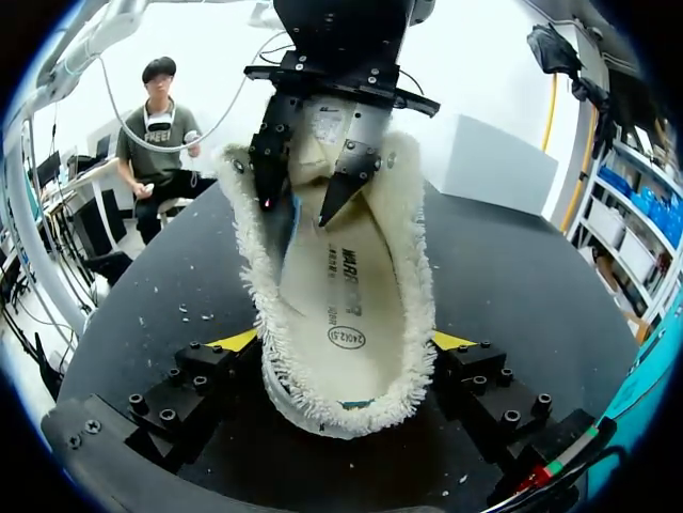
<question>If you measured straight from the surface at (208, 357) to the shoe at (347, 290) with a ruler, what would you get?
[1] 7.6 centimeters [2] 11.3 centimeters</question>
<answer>[1] 7.6 centimeters</answer>
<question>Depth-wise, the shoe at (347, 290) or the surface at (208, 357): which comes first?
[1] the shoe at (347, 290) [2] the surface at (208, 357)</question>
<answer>[2] the surface at (208, 357)</answer>
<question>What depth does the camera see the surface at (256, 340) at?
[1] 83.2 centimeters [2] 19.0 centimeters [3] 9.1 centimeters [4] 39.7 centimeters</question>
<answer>[3] 9.1 centimeters</answer>
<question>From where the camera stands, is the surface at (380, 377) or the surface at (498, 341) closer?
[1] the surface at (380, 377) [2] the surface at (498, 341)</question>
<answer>[1] the surface at (380, 377)</answer>
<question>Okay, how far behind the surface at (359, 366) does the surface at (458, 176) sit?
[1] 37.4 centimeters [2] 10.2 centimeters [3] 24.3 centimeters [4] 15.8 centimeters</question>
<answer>[3] 24.3 centimeters</answer>
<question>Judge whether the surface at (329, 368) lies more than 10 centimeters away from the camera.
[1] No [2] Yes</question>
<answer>[1] No</answer>
